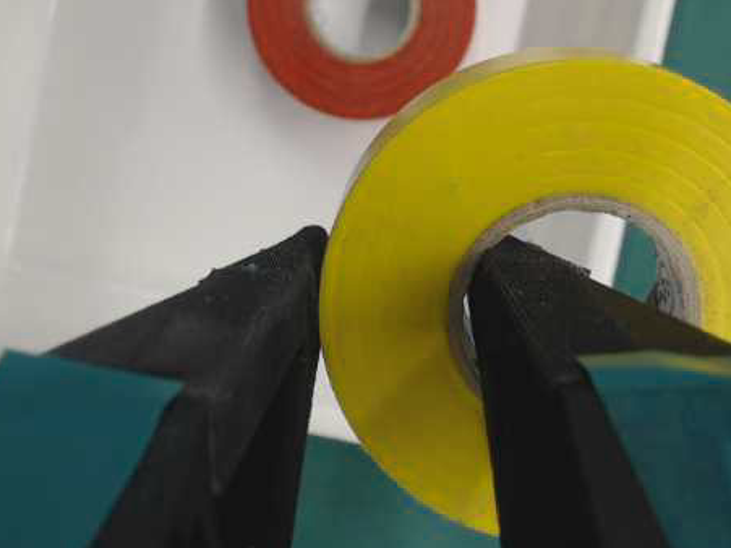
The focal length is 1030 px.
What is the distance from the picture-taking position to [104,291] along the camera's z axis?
0.361 m

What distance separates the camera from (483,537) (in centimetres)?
36.9

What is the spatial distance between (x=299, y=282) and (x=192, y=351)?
0.032 m

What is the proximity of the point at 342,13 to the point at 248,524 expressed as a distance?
25.8cm

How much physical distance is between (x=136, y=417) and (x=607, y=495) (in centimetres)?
4.1

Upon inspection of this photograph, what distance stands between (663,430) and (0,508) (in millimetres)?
54

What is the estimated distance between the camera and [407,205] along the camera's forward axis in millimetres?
142

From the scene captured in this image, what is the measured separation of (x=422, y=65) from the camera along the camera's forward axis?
0.331 m

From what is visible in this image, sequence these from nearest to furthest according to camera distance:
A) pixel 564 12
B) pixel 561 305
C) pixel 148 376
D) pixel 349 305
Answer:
pixel 148 376
pixel 561 305
pixel 349 305
pixel 564 12

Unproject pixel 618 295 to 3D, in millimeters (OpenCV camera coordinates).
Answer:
(30, 3, 123)

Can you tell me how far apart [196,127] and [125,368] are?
0.265 m

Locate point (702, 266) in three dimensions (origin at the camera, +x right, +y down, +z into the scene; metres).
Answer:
(0.046, -0.001, 0.140)

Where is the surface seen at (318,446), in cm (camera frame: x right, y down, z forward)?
(-1.7, 6.1, 36.8)

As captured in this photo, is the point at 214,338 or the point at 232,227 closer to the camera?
the point at 214,338

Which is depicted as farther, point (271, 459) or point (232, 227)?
point (232, 227)

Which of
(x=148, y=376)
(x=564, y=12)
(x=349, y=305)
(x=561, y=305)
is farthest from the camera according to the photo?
(x=564, y=12)

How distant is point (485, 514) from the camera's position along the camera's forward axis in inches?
6.14

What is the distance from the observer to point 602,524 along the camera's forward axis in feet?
0.248

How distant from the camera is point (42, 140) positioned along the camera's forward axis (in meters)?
0.358

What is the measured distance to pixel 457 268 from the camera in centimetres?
14.5

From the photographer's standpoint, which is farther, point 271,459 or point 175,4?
point 175,4

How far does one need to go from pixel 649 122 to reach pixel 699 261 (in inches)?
0.82

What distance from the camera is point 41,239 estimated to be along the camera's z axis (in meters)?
0.362
